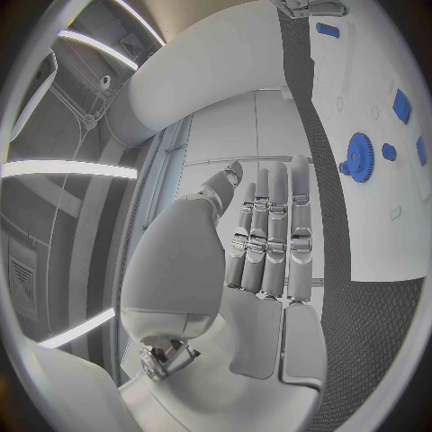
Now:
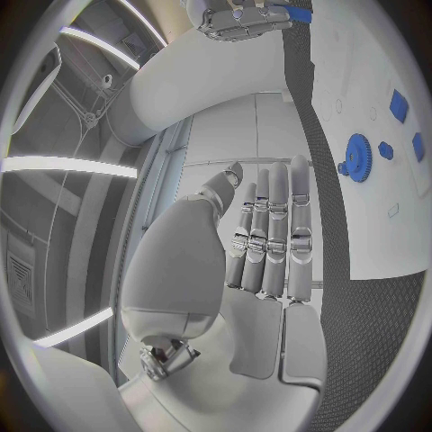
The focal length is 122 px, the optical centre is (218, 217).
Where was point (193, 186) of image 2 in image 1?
[192, 186]
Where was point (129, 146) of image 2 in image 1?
[128, 146]
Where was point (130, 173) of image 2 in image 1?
[129, 174]
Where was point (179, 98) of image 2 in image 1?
[178, 97]
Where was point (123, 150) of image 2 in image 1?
[123, 151]
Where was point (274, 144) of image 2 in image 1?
[274, 142]
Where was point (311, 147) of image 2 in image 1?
[312, 145]
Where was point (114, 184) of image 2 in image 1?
[114, 186]
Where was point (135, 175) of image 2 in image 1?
[135, 176]
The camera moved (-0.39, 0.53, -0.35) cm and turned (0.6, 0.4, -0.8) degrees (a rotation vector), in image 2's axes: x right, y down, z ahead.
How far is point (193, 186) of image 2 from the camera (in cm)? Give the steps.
Match in image 1: (192, 186)
Lens distortion: too large to triangulate
Estimated depth ≈ 131.2 cm
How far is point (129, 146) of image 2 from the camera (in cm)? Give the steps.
Match in image 1: (128, 146)
Lens distortion: too large to triangulate
Estimated depth ≈ 168.7 cm
